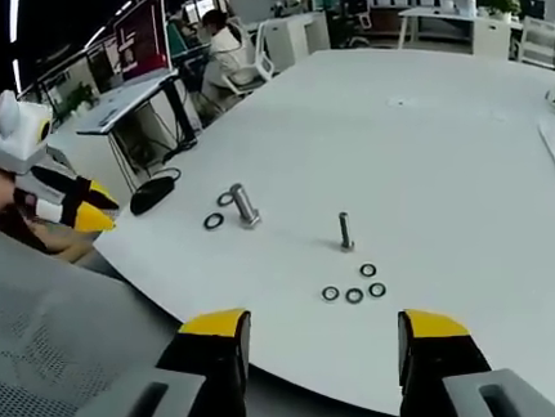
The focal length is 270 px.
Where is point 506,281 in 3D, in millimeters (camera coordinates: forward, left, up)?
(213, -251, -87)

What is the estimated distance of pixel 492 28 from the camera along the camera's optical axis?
1.806 m

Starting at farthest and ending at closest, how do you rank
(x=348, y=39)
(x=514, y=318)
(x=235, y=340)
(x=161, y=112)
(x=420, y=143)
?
(x=348, y=39)
(x=161, y=112)
(x=420, y=143)
(x=514, y=318)
(x=235, y=340)

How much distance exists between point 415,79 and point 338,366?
75.9cm

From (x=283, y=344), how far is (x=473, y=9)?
157.19 inches

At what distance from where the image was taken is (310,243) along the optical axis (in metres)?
0.342

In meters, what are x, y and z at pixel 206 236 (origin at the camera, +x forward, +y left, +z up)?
(0.408, 0.110, -0.043)

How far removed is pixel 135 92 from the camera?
2.118ft

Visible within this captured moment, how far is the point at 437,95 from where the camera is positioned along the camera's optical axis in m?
0.543

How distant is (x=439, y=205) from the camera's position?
0.320m

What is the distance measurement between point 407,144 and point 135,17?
885mm

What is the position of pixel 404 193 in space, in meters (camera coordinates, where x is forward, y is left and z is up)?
(0.355, -0.181, 0.020)

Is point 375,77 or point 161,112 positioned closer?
point 375,77

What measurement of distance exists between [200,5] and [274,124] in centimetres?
510.3

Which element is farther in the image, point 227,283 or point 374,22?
point 374,22

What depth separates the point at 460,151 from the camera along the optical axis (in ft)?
1.254

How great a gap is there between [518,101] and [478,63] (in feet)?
1.140

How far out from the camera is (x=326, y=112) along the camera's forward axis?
601 millimetres

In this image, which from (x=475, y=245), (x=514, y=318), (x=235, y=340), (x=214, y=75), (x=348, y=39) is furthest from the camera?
(x=348, y=39)

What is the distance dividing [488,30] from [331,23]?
107.07 inches

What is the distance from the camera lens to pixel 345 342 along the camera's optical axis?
0.238m

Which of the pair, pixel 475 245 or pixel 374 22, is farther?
pixel 374 22

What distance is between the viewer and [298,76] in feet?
2.867
